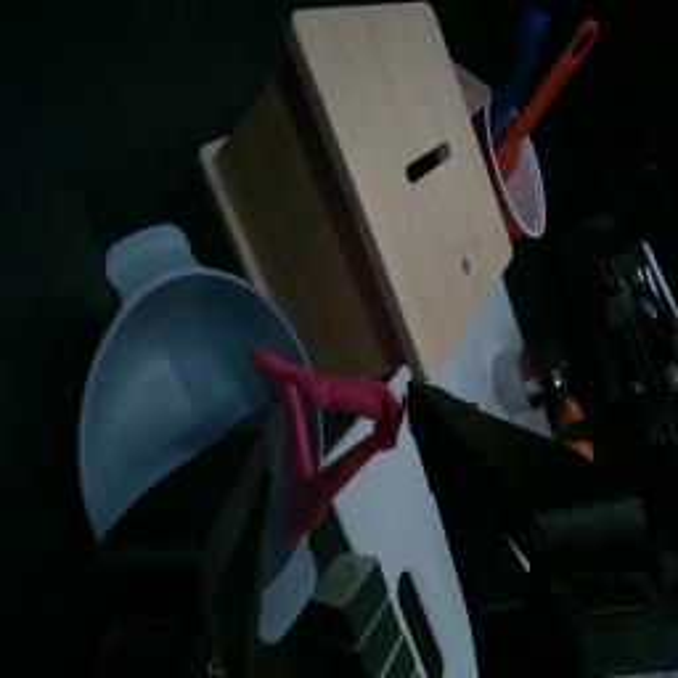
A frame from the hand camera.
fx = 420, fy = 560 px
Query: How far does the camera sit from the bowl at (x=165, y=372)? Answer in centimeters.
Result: 21.9 centimetres
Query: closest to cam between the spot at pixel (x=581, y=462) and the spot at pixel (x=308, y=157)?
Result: the spot at pixel (x=581, y=462)
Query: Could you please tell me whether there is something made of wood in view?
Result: Yes, there is a wooden box-like object.
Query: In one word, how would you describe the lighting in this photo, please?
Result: Dim
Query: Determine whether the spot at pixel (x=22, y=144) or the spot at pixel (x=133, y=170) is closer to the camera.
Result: the spot at pixel (x=22, y=144)
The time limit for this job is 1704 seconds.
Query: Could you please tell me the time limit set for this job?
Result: 1704 seconds
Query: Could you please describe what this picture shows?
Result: A dark gripper holds a bent pinkish-red strip near a blue-grey bowl with tab handles, with a wooden box-like object, a white board and a container of colourful utensils nearby.
